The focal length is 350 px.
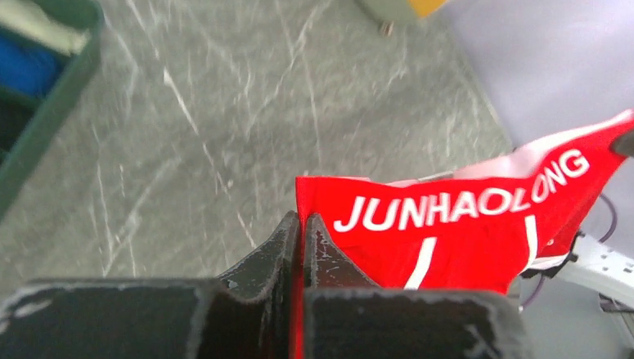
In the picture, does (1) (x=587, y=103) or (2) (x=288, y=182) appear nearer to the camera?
(2) (x=288, y=182)

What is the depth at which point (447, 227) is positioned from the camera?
21.1cm

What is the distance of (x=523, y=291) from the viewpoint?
0.656 metres

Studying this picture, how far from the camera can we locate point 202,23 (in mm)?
513

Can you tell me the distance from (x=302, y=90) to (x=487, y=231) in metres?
0.396

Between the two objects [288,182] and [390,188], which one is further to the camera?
[288,182]

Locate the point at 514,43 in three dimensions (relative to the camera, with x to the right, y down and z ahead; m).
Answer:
(0.410, -0.281, 0.719)

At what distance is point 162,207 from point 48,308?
0.425 metres

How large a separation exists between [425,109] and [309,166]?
11.25 inches

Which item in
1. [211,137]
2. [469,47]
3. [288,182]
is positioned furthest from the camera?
[469,47]

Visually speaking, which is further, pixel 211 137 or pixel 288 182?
pixel 288 182

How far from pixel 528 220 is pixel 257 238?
320 mm

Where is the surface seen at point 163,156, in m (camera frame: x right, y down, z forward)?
(-0.192, -0.029, 0.441)

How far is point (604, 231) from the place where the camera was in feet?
2.383

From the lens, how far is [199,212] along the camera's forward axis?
1.452 ft

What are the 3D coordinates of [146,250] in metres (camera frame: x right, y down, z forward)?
(-0.196, 0.082, 0.406)

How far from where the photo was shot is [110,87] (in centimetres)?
43.5

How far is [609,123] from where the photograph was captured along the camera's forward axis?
10.36 inches

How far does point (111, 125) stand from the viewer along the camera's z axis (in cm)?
42.4

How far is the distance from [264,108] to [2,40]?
0.293m

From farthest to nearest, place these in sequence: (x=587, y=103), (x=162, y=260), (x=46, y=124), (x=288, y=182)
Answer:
(x=587, y=103) > (x=288, y=182) > (x=162, y=260) > (x=46, y=124)

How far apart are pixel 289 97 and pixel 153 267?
0.303 metres

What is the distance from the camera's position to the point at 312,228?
4.72 inches
